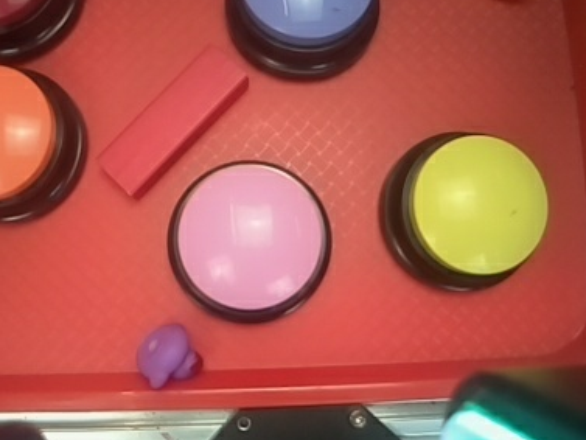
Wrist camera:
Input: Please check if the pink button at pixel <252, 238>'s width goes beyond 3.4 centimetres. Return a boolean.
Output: true
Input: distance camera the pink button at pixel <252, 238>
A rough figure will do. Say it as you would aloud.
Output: twenty-five centimetres
